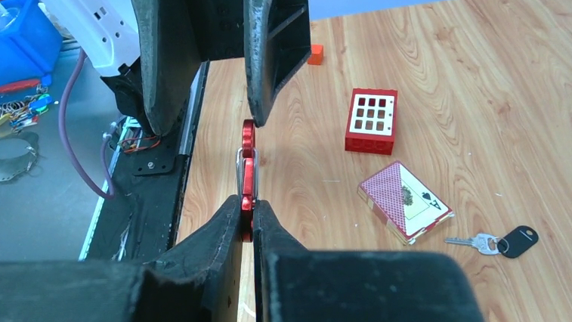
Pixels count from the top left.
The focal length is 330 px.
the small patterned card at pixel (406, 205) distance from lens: 15.1 inches
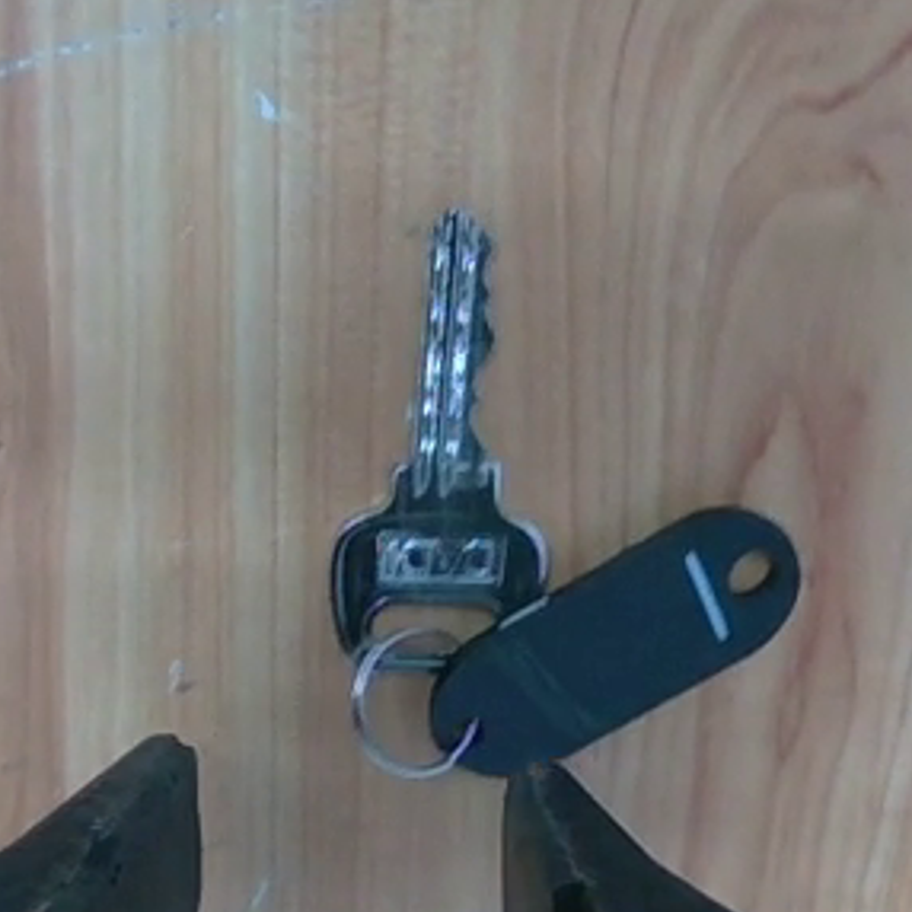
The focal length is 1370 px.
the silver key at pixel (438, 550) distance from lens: 6.2 inches
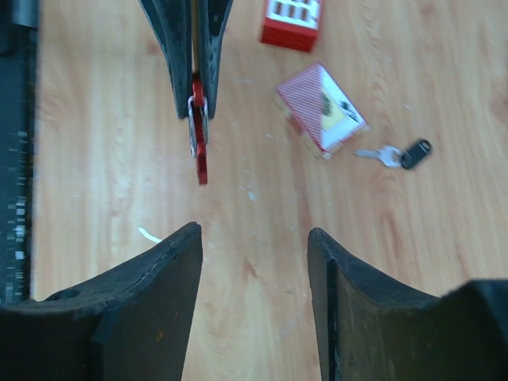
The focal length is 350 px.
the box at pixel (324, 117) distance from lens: 14.6 inches
